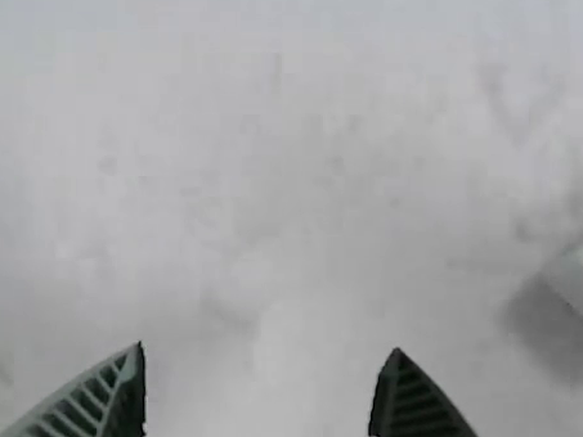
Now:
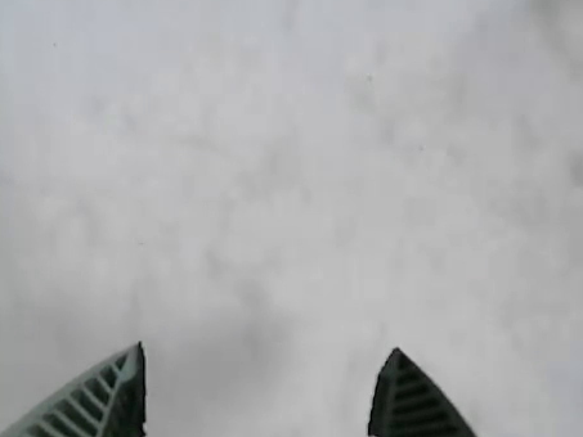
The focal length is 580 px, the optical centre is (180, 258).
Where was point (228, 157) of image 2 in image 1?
[224, 204]
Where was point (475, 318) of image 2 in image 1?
[438, 349]
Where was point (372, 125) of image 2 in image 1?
[350, 179]
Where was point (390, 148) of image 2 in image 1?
[366, 199]
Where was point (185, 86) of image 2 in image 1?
[187, 141]
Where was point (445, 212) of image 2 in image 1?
[413, 257]
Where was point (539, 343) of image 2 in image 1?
[493, 372]
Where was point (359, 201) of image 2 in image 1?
[339, 245]
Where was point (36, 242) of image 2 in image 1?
[53, 277]
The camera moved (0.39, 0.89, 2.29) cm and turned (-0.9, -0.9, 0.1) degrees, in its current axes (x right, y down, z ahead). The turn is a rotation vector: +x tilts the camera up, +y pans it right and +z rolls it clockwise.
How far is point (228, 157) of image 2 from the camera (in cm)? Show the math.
Same point in image 1: (224, 204)
Lens distortion: small
With the camera's turn undone = (224, 204) rotated by (0.9, 0.9, -0.1) degrees = (233, 195)
Shift in y = 195 - 157 = 38 px
Pixels from centre = 195 - 258 = -63 px
Depth = (focal length * move down - pixels from centre * move ahead) / shift = (580 * 0.89 - (-63) * 2.29) / 38 = (516.2 - (-144.27)) / 38 = 660.47 / 38 = 17.4 cm
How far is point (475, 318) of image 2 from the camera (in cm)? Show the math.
Same point in image 1: (438, 349)
Lens distortion: small
With the camera's turn undone = (438, 349) rotated by (0.9, 0.9, -0.1) degrees = (449, 340)
Shift in x = 449 - 475 = -26 px
Pixels from centre = 449 - 180 = 269 px
Depth = (focal length * move right - pixels from centre * move ahead) / shift = (580 * 0.39 - 269 * 2.29) / (-26) = (226.2 - 616.01) / (-26) = -389.81 / (-26) = 15.0 cm
